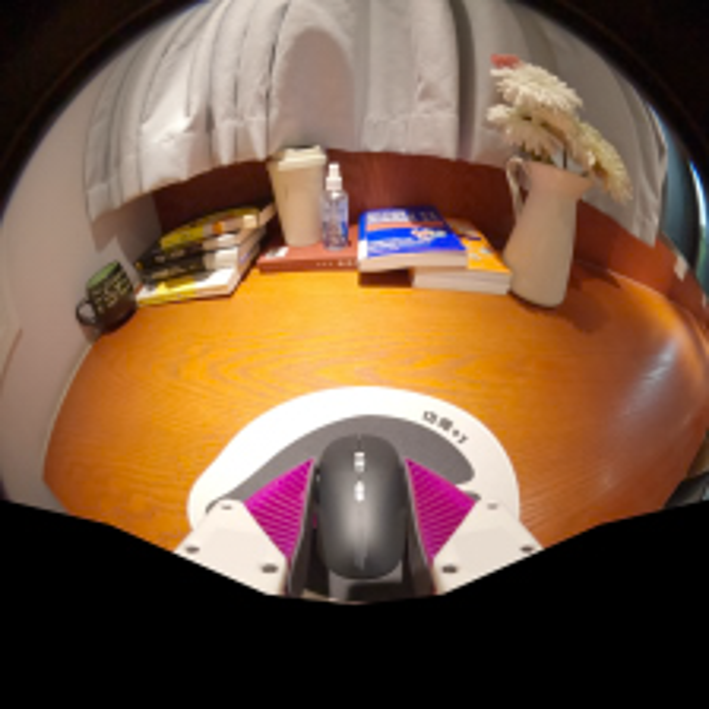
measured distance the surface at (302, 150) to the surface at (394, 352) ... 31.9 centimeters.
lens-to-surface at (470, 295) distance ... 36.1 centimeters.
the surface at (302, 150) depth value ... 31.7 centimeters.
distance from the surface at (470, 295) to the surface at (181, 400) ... 38.5 centimeters.
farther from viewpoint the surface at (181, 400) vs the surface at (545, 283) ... The surface at (545, 283).
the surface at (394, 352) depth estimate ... 28.8 centimeters.
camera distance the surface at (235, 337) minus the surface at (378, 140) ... -5.3 centimeters.
